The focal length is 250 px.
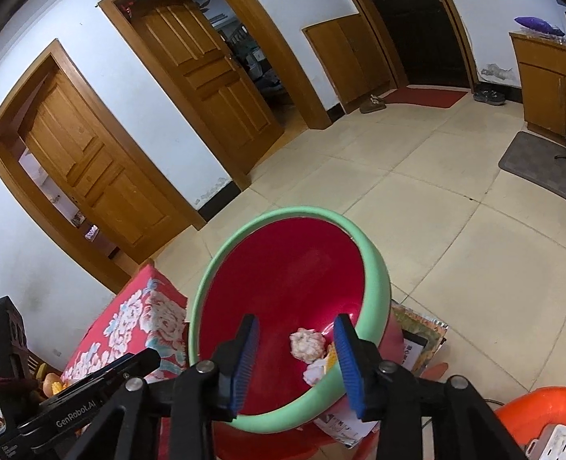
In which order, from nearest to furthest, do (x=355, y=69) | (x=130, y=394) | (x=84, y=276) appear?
(x=130, y=394)
(x=84, y=276)
(x=355, y=69)

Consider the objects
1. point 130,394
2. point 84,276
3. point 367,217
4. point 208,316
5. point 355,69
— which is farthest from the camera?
point 355,69

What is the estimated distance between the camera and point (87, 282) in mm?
1492

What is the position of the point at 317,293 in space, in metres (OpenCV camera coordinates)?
(0.058, 0.108, 0.405)

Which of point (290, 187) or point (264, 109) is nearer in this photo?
point (290, 187)

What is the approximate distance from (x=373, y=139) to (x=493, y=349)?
1.400 meters

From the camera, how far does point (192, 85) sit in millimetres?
1647

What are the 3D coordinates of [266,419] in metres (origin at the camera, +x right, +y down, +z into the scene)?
(-0.014, 0.136, 0.141)

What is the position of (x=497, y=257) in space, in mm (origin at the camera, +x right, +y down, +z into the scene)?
(680, 64, 561)

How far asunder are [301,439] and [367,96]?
249.1cm

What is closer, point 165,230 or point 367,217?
point 367,217

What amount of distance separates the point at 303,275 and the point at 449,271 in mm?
562

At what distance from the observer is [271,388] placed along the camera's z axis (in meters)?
0.318

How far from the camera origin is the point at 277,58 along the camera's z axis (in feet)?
5.464

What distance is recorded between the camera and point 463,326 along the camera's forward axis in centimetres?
50.5

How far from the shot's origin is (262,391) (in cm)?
29.9

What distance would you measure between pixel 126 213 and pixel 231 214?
3.268 ft

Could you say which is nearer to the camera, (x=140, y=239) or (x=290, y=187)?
(x=290, y=187)

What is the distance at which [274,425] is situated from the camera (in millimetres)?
137

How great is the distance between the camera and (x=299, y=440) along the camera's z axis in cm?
25.2

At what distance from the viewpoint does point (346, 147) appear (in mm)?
1560

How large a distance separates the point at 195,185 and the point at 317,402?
176.5 centimetres

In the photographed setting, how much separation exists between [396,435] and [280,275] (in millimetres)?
324
